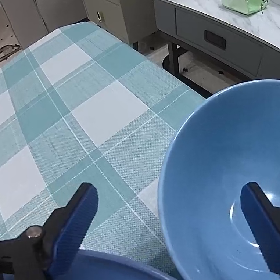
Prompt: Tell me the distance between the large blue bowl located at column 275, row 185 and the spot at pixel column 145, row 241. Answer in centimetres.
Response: About 13 centimetres

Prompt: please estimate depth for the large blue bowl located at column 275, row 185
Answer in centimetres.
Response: About 17 centimetres

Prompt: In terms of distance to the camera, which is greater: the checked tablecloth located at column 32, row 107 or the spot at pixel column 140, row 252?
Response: The checked tablecloth located at column 32, row 107

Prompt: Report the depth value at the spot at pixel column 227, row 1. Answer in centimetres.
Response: About 50 centimetres

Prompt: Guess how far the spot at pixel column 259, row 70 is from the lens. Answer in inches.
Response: About 20 inches

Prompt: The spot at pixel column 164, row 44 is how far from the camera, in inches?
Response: About 40 inches

